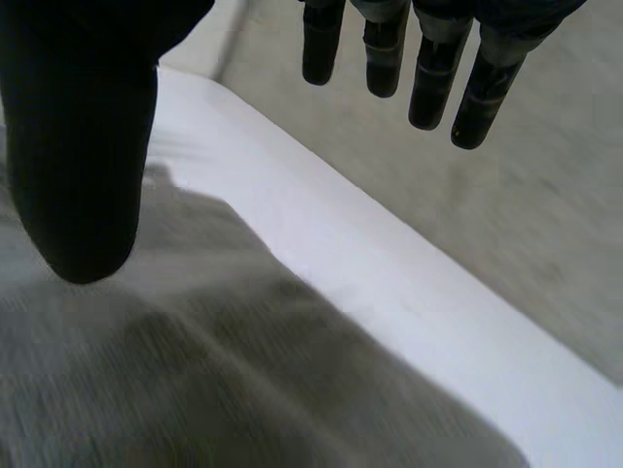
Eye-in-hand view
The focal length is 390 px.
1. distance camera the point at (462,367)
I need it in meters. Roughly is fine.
About 0.38 m from the camera.
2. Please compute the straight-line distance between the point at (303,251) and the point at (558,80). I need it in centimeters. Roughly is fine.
The distance is about 42 cm.
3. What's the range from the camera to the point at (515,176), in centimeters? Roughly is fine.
The camera is 55 cm from the point at (515,176).
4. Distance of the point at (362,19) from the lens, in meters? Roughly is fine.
I'd say 0.67 m.
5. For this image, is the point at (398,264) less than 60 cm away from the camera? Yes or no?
Yes.
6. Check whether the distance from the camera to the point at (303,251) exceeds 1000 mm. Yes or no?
No.
